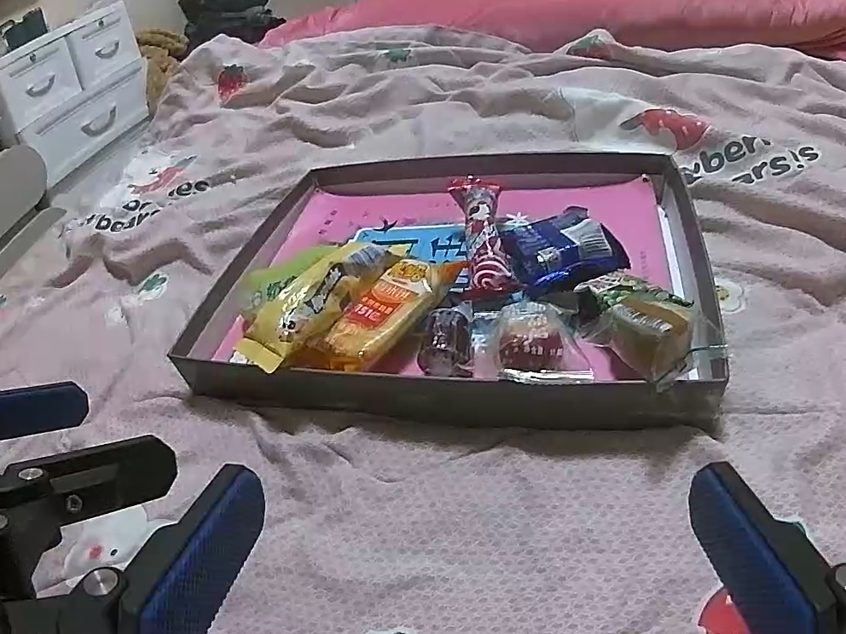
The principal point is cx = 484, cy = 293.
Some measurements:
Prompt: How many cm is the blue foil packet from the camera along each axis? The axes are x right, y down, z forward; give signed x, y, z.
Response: (4.1, -3.5, 28.8)

